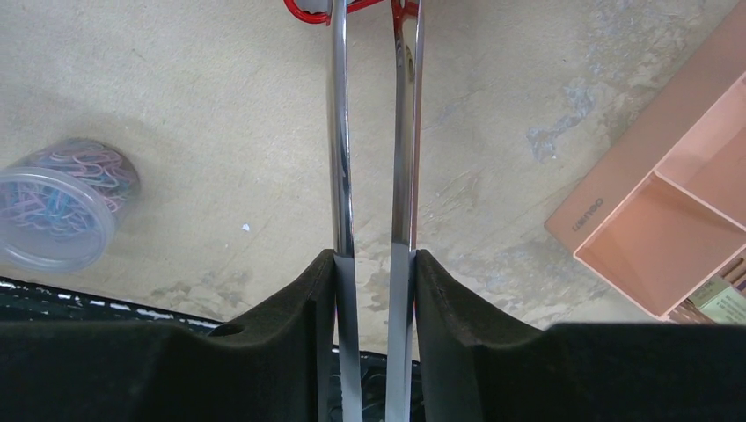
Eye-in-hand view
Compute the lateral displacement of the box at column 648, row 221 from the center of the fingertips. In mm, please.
225 mm right
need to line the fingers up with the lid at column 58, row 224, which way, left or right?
left
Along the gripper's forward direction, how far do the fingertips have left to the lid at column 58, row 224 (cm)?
4.5 cm
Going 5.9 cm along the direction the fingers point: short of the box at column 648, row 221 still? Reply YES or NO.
YES
